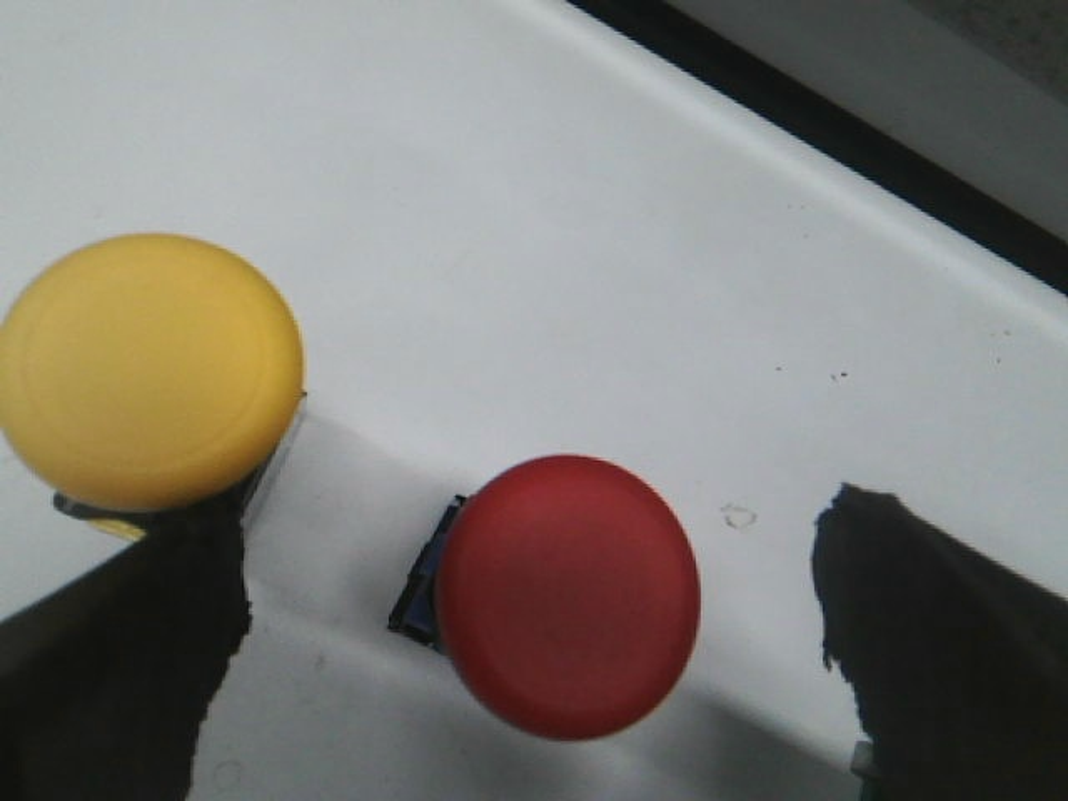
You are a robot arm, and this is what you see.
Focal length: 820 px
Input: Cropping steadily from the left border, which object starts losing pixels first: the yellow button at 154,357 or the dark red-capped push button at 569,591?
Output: the yellow button
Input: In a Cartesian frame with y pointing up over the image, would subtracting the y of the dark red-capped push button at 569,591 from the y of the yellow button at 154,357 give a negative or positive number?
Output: positive
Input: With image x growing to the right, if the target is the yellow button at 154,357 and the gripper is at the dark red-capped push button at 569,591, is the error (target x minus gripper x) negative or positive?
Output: negative
